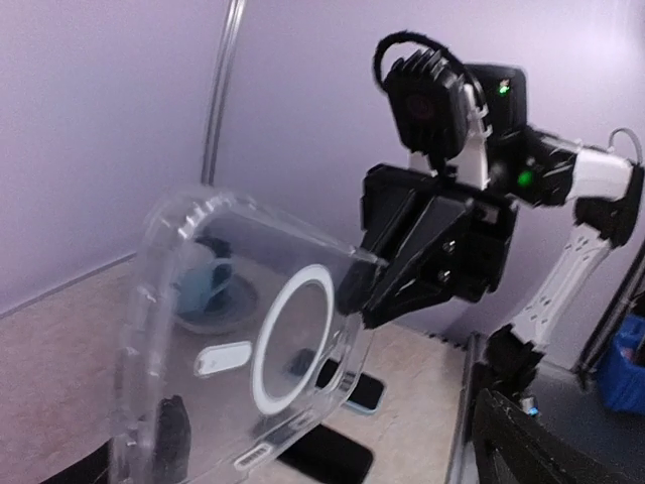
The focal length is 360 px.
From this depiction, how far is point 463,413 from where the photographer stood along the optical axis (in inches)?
19.83

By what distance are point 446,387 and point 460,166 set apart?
0.488 m

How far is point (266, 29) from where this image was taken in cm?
71.4

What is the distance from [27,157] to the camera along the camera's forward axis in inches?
16.81

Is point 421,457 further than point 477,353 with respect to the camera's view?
No

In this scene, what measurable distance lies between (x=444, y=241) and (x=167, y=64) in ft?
2.300

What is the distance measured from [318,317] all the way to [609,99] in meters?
0.703

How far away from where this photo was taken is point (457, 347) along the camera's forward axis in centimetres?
67.8

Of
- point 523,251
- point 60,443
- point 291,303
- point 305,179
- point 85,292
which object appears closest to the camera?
point 291,303

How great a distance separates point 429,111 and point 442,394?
519mm

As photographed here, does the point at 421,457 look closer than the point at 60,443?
No

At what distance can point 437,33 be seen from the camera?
0.578m

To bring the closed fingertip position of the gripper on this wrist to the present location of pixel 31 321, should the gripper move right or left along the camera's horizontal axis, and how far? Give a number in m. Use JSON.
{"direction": "left", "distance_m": 0.482}

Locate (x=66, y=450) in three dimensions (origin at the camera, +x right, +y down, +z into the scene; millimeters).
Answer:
(-302, 243, 290)

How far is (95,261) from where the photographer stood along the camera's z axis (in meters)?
0.637

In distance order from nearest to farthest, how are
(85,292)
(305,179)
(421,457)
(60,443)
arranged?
(60,443)
(421,457)
(85,292)
(305,179)

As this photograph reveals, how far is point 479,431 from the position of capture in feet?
0.290

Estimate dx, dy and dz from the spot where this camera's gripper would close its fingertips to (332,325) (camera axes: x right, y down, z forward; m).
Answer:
(0.002, -0.017, 0.048)

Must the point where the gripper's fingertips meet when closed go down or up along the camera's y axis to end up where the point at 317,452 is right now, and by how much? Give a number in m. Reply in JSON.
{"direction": "down", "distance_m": 0.209}

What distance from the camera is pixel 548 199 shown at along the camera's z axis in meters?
0.272

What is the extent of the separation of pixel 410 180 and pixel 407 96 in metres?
0.058

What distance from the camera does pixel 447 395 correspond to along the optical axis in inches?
21.24

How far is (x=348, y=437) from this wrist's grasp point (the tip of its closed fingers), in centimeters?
40.0

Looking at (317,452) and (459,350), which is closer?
(317,452)

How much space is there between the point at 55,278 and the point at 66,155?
237mm

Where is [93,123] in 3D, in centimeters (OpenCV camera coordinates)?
(-41.8, -21.6, 52.8)

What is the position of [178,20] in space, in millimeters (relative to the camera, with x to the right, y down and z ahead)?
(-301, -462, 600)
